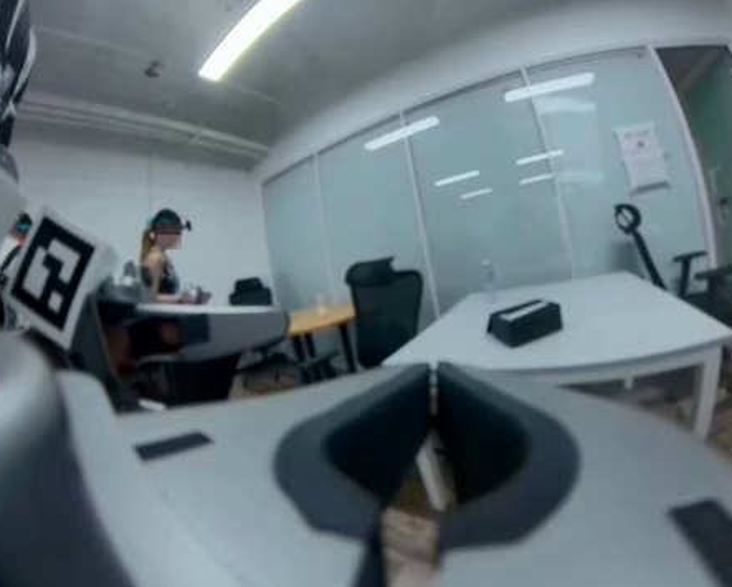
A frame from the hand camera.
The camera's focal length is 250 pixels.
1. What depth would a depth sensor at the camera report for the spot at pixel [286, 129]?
9.4 feet
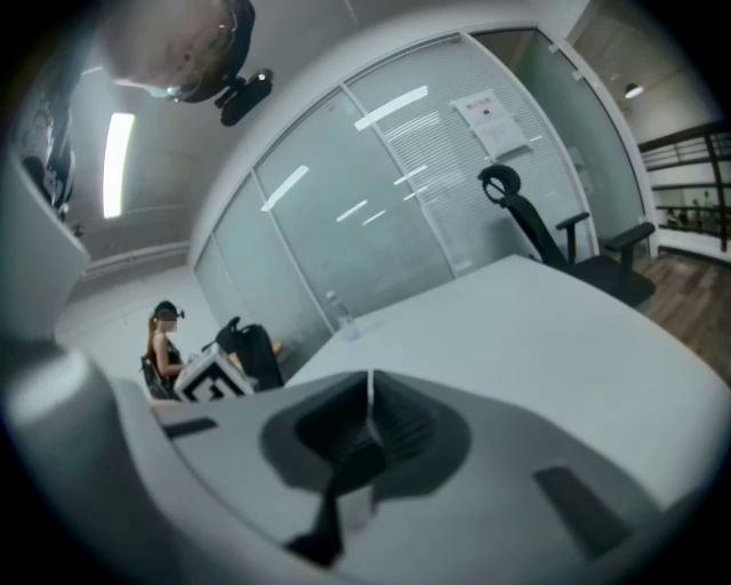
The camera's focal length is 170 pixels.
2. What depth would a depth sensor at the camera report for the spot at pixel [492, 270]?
2.1 feet
